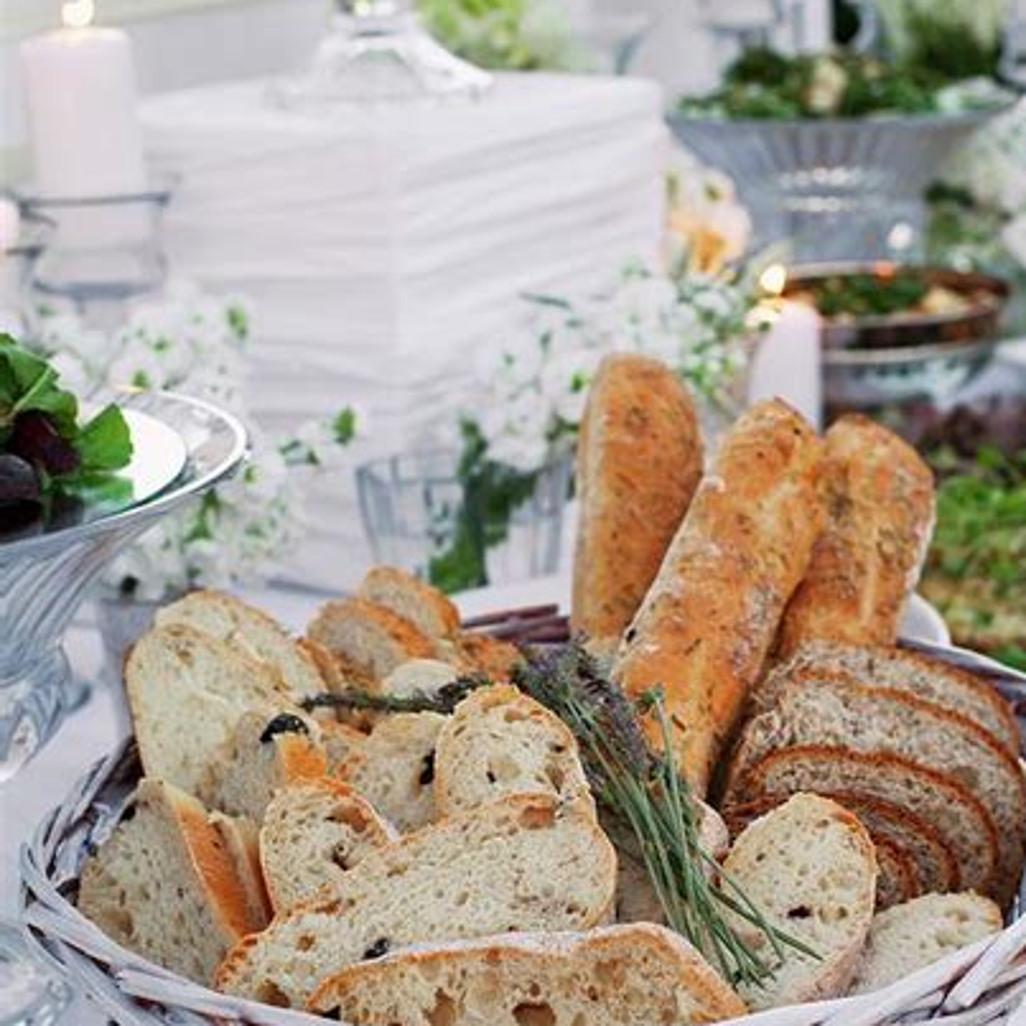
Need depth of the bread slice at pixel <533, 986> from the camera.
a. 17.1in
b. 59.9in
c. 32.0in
b

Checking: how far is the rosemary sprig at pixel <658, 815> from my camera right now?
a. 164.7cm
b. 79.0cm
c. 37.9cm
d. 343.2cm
a

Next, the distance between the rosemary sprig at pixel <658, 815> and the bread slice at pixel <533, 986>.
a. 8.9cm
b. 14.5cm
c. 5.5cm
b

